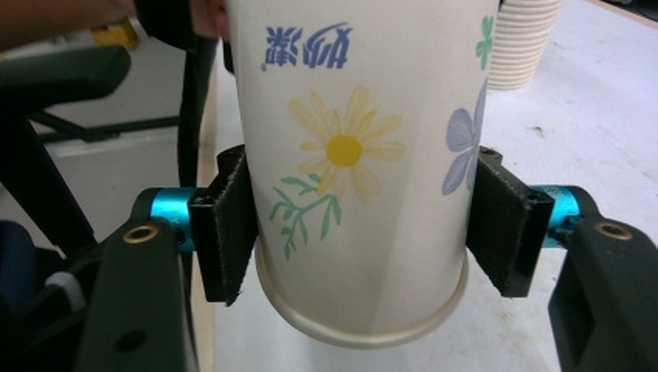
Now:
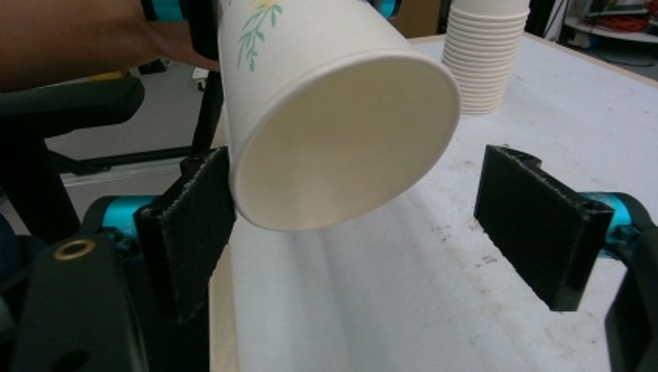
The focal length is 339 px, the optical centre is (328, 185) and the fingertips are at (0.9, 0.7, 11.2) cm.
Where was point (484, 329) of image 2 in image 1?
[506, 366]
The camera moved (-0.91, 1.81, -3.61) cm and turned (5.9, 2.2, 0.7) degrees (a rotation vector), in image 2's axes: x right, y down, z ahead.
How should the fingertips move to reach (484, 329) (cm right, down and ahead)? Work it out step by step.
In image 1: (506, 366)
Lens distortion: small
With the camera's turn undone = (506, 366) rotated by (-5.9, -2.2, -0.7) degrees = (503, 407)
Disparity in y = 407 − 329 = 78 px
Pixels from centre = 407 − 185 = 222 px
Depth = (focal length × move down − pixels from centre × move ahead) / disparity = (339 × 1.81 − 222 × (-3.61)) / 78 = (613.59 − (-801.42)) / 78 = 1415.01 / 78 = 18.1 cm
Right of the camera = (x − centre x) × depth / focal length = (484 − 328) × 18.1 / 339 = 8.3 cm
Down from the camera = (y − centre y) × depth / focal length = (329 − 185) × 18.1 / 339 = 7.7 cm
From the fingertips = (right, down, depth) − fingertips = (8.3, 7.7, 18.1) − (0.9, 0.7, 11.2) = (7.4, 7.0, 6.9) cm
Between the fingers? no
